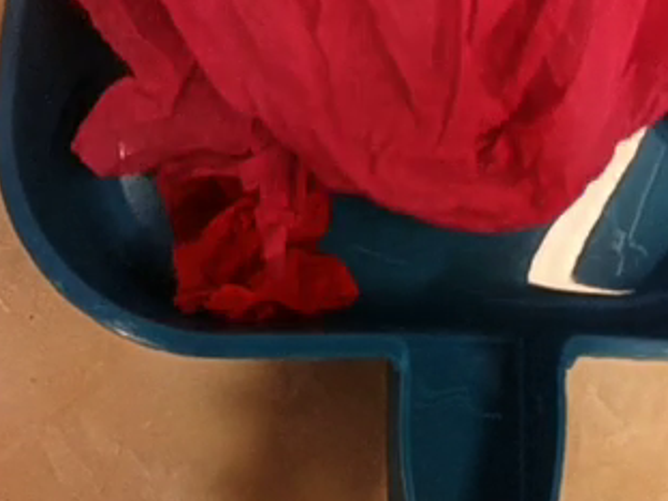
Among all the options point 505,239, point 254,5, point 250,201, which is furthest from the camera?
point 505,239

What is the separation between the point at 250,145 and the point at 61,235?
0.080 feet

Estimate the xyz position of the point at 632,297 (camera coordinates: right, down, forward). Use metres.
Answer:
(0.046, 0.008, 0.112)

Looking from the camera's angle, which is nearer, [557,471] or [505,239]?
[557,471]

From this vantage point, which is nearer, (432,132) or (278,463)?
(432,132)

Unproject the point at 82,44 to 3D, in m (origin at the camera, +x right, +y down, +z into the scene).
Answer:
(-0.034, -0.027, 0.095)

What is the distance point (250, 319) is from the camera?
90 millimetres

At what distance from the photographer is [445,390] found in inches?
3.53

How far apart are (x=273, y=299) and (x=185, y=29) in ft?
0.117

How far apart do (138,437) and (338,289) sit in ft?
0.123

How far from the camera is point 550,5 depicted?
2.60 inches

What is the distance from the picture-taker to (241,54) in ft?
0.231

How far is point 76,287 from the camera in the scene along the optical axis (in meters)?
0.081

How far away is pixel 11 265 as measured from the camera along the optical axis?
10.2 centimetres

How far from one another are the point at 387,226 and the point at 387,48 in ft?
0.133

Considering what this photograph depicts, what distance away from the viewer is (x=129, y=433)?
105 mm

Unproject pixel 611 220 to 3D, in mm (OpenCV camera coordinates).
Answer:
(42, -5, 111)

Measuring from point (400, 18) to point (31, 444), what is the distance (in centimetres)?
7.9

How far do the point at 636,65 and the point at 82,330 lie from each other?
3.14 inches

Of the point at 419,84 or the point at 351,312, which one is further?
the point at 351,312

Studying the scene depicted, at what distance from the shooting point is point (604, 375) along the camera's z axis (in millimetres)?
114

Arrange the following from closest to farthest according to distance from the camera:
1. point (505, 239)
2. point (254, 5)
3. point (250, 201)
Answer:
point (254, 5)
point (250, 201)
point (505, 239)

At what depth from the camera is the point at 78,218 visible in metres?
0.090
